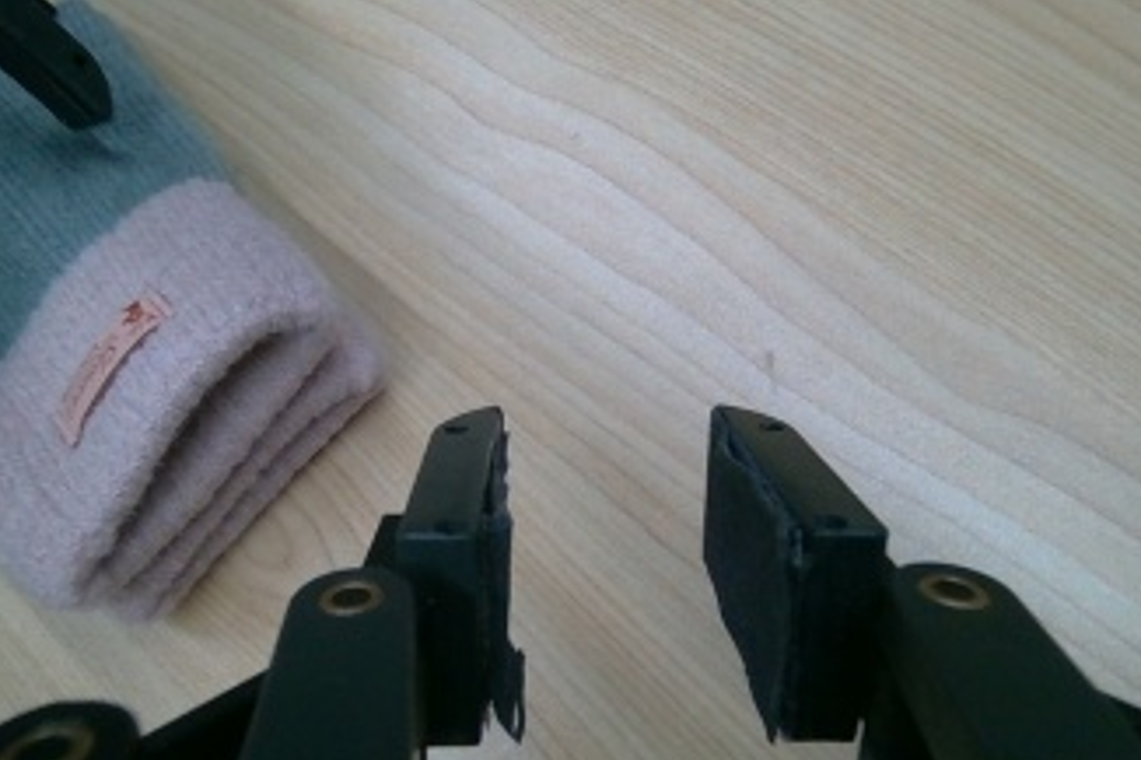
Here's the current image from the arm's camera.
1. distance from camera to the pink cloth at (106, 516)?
Approx. 13.6 cm.
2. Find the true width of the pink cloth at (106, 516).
Approx. 8.0 cm.
